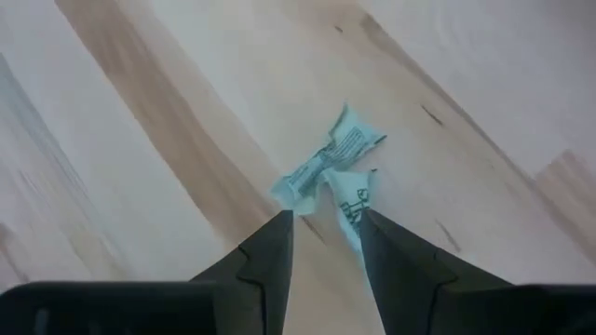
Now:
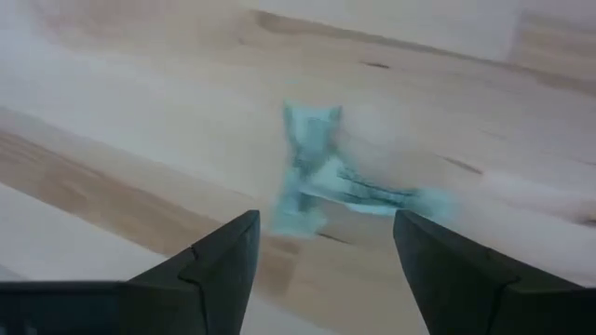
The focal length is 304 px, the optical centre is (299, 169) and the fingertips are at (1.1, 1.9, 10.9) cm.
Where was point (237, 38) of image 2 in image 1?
[335, 25]
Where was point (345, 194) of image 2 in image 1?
[347, 203]
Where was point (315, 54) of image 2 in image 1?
[391, 79]
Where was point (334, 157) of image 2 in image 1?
[363, 174]
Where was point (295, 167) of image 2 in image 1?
[319, 155]
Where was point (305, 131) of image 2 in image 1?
[345, 135]
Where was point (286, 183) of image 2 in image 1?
[305, 165]
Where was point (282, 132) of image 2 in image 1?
[329, 127]
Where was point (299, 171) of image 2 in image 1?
[320, 161]
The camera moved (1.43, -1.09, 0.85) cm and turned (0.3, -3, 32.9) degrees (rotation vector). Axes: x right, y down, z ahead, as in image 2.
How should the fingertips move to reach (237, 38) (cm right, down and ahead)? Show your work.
In image 1: (335, 25)
Lens distortion: small
Corrected for the turn = (335, 25) rotated by (-0.3, 3, -32.9) degrees = (267, 26)
Parallax in x = 267 − 237 = 30 px
Pixels from centre = 267 − 299 = -32 px
Depth = (focal length × move right − pixels from centre × move ahead) / parallax = (304 × 1.43 − (-32) × 0.85) / 30 = (434.72 − (-27.2)) / 30 = 461.92 / 30 = 15.4 cm
Right of the camera = (x − centre x) × depth / focal length = (237 − 299) × 15.4 / 304 = -3.1 cm
Down from the camera = (y − centre y) × depth / focal length = (38 − 169) × 15.4 / 304 = -6.6 cm
From the fingertips = (right, down, depth) − fingertips = (-3.1, -6.6, 15.4) − (1.1, 1.9, 10.9) = (-4.2, -8.5, 4.5) cm
Between the fingers? no
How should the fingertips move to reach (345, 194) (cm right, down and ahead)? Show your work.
In image 1: (347, 203)
Lens distortion: small
Corrected for the turn = (347, 203) rotated by (-0.3, 3, -32.9) degrees = (374, 169)
Parallax in x = 374 − 345 = 29 px
Pixels from centre = 374 − 299 = 75 px
Depth = (focal length × move right − pixels from centre × move ahead) / parallax = (304 × 1.43 − 75 × 0.85) / 29 = (434.72 − 63.75) / 29 = 370.97 / 29 = 12.8 cm
Right of the camera = (x − centre x) × depth / focal length = (345 − 299) × 12.8 / 304 = 1.9 cm
Down from the camera = (y − centre y) × depth / focal length = (194 − 169) × 12.8 / 304 = 1.1 cm
From the fingertips = (right, down, depth) − fingertips = (1.9, 1.1, 12.8) − (1.1, 1.9, 10.9) = (0.8, -0.8, 1.9) cm
Between the fingers? no
